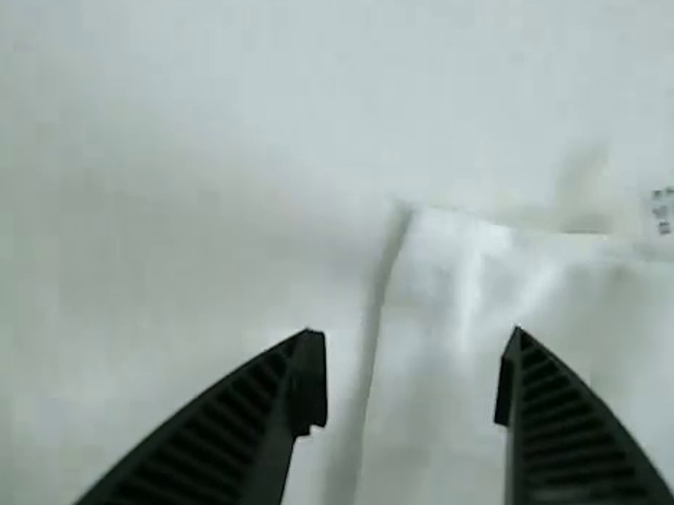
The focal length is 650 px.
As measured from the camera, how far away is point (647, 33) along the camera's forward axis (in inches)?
5.47

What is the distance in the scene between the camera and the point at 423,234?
5.88 inches

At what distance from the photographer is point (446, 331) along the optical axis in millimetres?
153

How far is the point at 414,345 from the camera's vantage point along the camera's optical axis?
0.15 meters

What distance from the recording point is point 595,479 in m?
0.09

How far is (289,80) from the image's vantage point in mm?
146

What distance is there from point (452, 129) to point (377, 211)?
0.03 metres

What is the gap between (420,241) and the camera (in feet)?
0.49

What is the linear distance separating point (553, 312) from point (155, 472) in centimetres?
9.7

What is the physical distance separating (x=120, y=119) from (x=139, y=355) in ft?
0.18

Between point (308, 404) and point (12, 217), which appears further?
point (12, 217)

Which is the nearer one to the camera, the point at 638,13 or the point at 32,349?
the point at 638,13

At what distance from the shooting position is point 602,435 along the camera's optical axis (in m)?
0.09

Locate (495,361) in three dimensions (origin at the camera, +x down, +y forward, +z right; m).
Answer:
(0.026, 0.153, 0.038)

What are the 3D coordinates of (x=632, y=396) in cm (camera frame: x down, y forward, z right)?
(3.4, 15.2, 7.0)

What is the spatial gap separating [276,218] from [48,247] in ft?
0.18

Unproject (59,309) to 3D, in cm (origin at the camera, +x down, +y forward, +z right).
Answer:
(1.4, 15.9, -6.6)

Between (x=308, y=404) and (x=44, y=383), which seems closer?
(x=308, y=404)

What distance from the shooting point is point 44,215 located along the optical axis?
0.510 feet

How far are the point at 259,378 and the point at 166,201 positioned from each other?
5.6 centimetres

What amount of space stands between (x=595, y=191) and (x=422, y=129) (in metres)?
0.04
